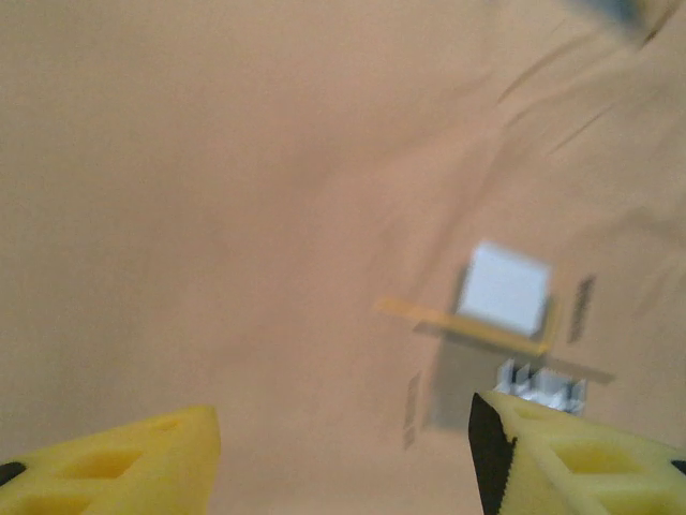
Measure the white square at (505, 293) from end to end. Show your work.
Real size ≈ 4.7 cm
Edge pixels: (495, 325), (519, 253)
Apparent size = √((519 − 495)² + (325 − 253)²) = 76 px
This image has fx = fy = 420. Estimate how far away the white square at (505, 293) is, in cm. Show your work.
Depth = focal length × real size ÷ apparent size = 420 × 4.7 ÷ 76 = 26.0 cm
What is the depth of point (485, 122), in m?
0.25
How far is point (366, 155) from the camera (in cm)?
22.0
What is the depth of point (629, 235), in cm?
30.0
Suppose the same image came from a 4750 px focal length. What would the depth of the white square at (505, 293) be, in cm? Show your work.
Depth = focal length × real size ÷ apparent size = 4750 × 4.7 ÷ 76 = 293.8 cm
